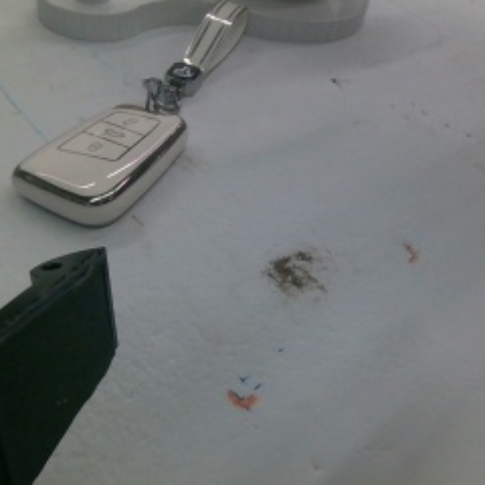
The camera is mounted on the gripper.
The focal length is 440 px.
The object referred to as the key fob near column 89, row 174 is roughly 6.9 centimeters long.
